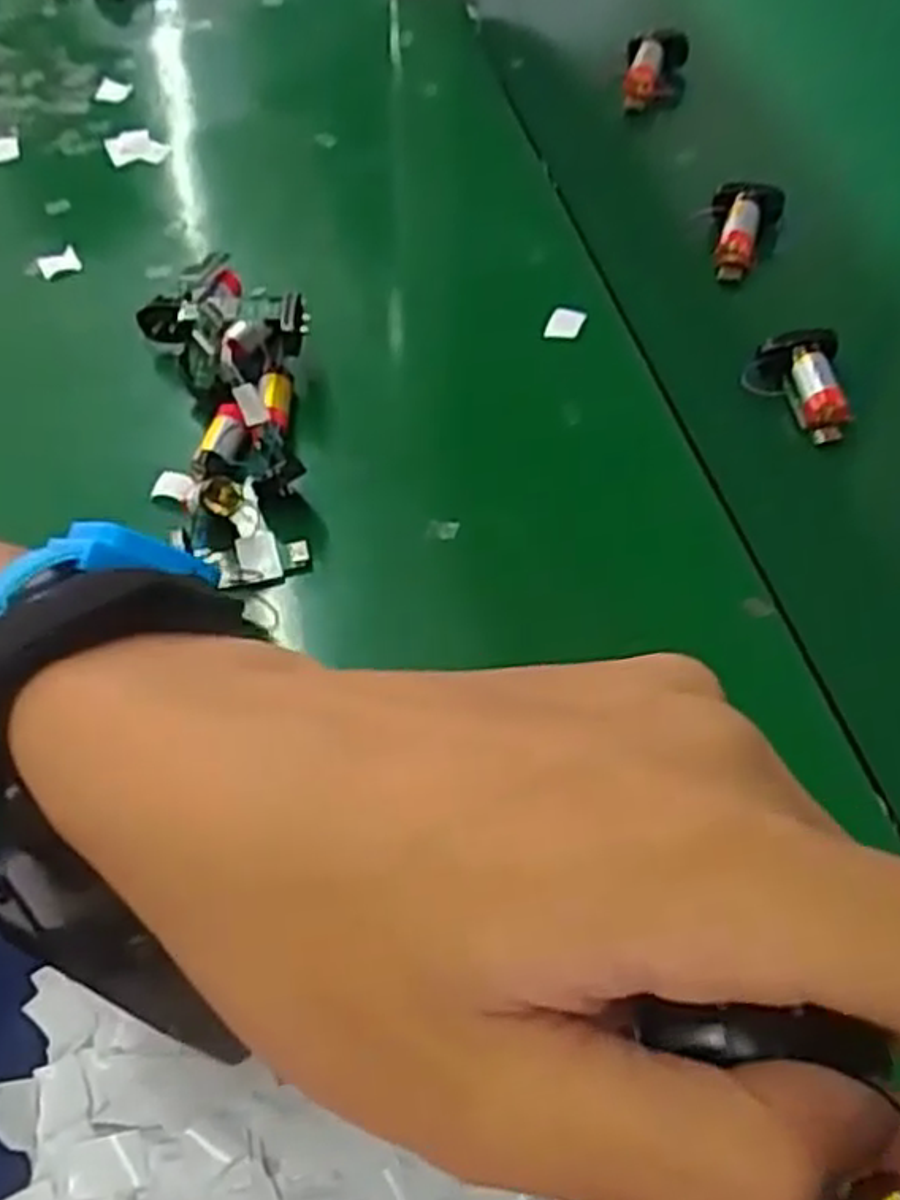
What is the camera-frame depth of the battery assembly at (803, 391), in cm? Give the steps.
Edges: (818, 329), (819, 447)
Real size parallel to the image plane ~ 5.0 cm
Size in the image = sqrt((819 - 818)**2 + (447 - 329)**2) = 118 px
Focal length ~ 990 px
Depth = focal length * real size / size in the image = 990 * 5.0 / 118 = 41.9 cm
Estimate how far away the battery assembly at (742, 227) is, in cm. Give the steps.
Edges: (736, 182), (736, 284)
Real size parallel to the image plane ~ 4.8 cm
Size in the image = 284 - 182 = 102 px
Depth = focal length * real size / size in the image = 990 * 4.8 / 102 = 46.6 cm
